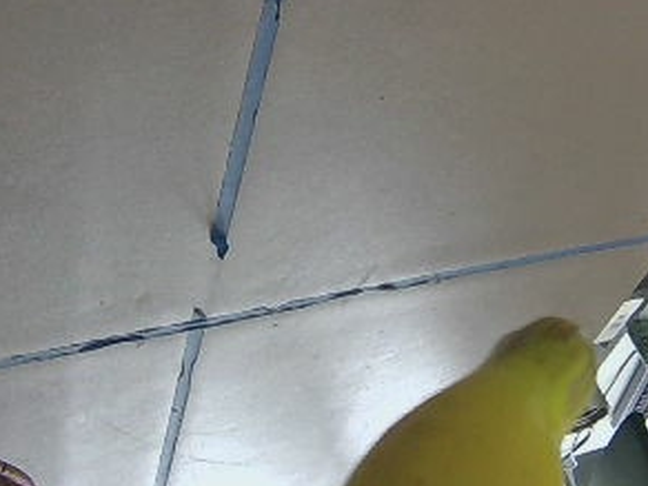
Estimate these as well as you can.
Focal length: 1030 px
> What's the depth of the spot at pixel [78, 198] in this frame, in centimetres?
roughly 51.9 centimetres
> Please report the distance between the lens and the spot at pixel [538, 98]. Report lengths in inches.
roughly 23.4 inches
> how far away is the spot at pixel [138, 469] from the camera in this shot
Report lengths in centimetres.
roughly 81.0 centimetres
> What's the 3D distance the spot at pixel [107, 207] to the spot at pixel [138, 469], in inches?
roughly 13.4 inches
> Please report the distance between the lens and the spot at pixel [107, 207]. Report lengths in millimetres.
roughly 533 millimetres
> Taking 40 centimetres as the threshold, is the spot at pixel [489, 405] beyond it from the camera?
no
